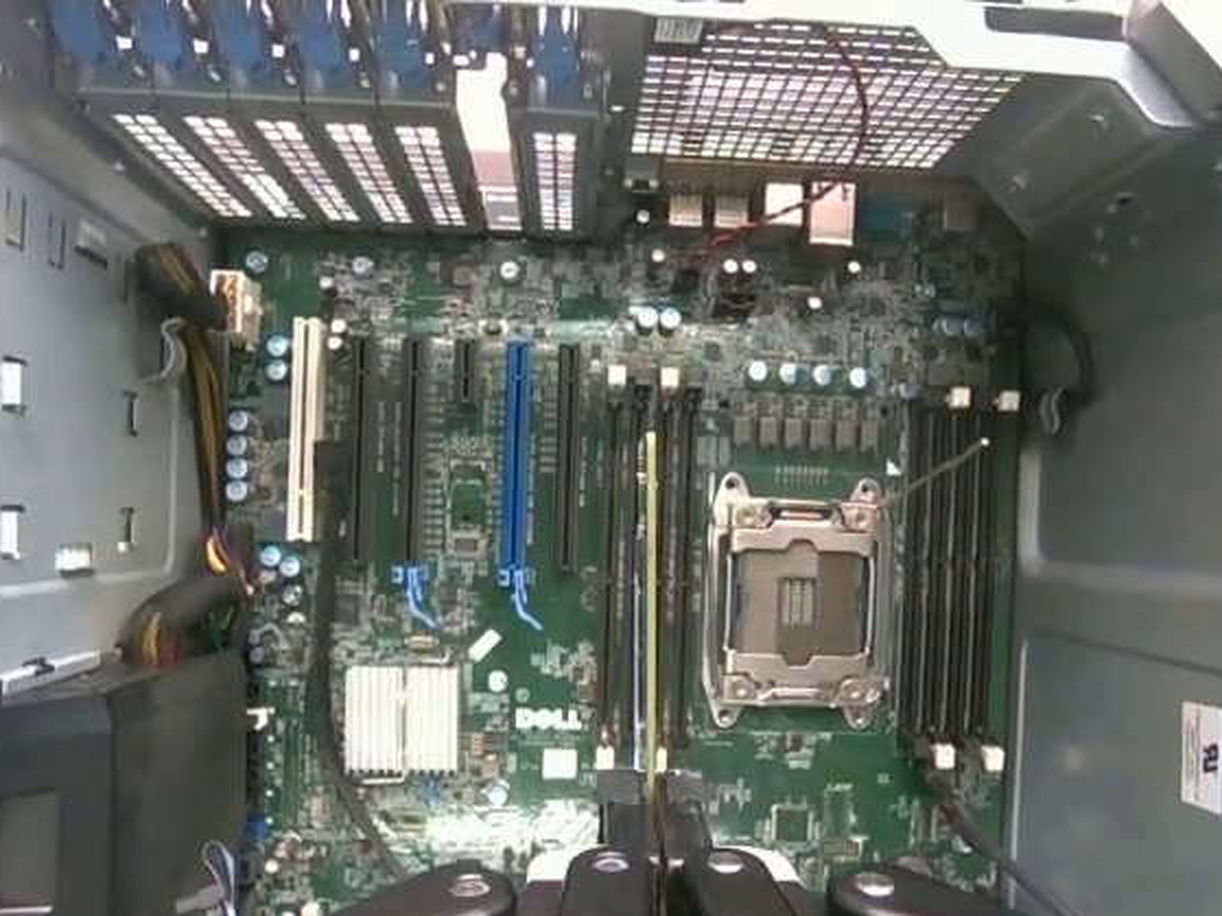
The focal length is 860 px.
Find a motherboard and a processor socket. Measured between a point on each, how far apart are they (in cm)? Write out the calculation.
Motherboard: pixel (641, 547), depth ≈ 34.7 cm
Processor socket: pixel (796, 567), depth ≈ 35.0 cm
Gap in the image plane ≈ 6.4 cm
Depth gap = 35.0 − 34.7 = 0.3 cm
Straight-line distance = √(gap in the image plane² + depth gap²) = √(6.4² + 0.3²) = 6.4 cm
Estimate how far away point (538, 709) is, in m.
0.35
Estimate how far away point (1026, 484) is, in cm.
35.6
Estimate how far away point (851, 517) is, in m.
0.35
